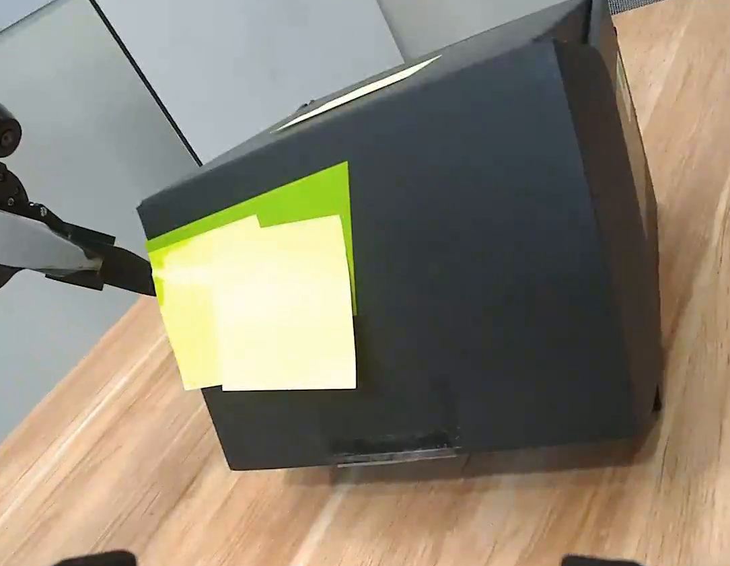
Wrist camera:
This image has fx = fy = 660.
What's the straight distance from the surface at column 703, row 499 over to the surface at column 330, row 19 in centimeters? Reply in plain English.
They're about 256 centimetres apart.
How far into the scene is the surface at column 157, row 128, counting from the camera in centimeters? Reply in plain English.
I'd say 227 centimetres.
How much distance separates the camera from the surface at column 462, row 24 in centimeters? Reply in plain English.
I'd estimate 280 centimetres.
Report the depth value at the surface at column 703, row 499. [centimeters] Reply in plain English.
The surface at column 703, row 499 sits about 27 centimetres away.
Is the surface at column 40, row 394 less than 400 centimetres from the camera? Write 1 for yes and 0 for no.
1
